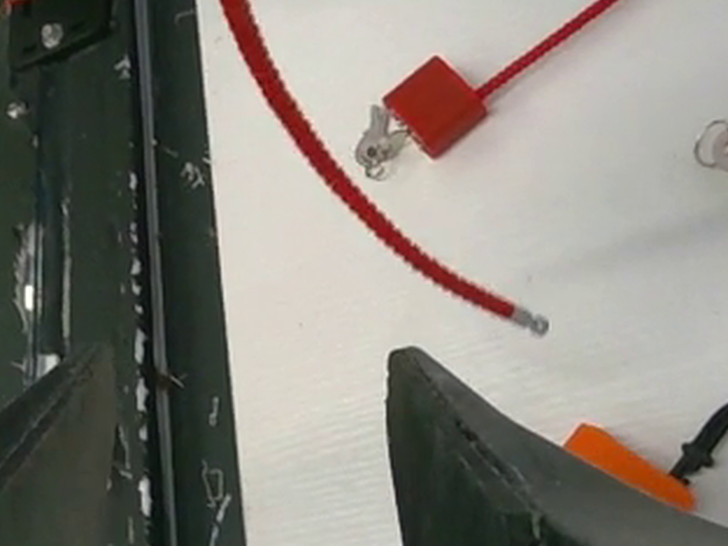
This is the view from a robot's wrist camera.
Going by depth from the camera, is the surface at column 29, row 94 the nearer one relative to the surface at column 543, row 526? Yes or no?

no

What's the camera's distance to the surface at column 312, row 117? Reply in plain English.

Its depth is about 43.1 centimeters.

From the camera, how far is the surface at column 50, row 61? Reply in plain English.

Close to 51.2 centimeters.

How much distance separates the camera from the surface at column 375, row 400? Reply in plain English.

Close to 36.6 centimeters.

Find the distance between the surface at column 559, row 184 and the camera. Reply in plain English.

37.2 centimeters or so.

how far between the surface at column 312, row 117 and the surface at column 559, row 184
Reply in plain English.

That's roughly 12.4 centimeters.

